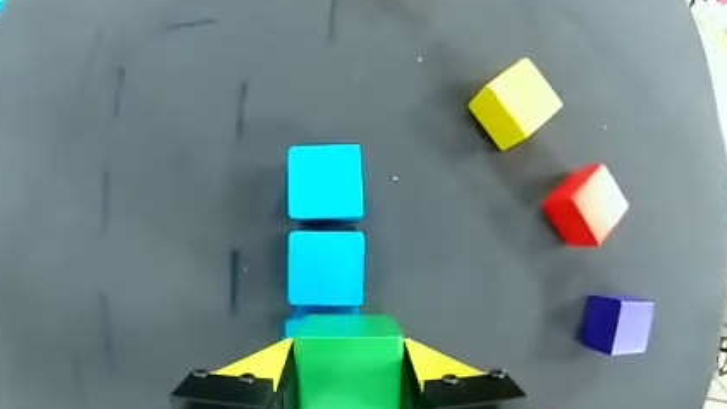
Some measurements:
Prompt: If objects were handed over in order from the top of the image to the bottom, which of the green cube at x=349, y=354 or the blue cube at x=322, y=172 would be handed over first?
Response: The blue cube.

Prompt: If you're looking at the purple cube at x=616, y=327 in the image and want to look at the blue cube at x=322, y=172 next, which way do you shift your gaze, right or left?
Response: Left.

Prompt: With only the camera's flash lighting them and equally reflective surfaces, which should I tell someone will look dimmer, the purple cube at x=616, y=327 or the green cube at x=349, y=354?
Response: The purple cube.

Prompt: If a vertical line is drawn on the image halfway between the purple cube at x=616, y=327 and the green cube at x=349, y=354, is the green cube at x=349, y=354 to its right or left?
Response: Left.

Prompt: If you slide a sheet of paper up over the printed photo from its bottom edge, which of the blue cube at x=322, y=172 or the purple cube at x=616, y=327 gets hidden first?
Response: The purple cube.

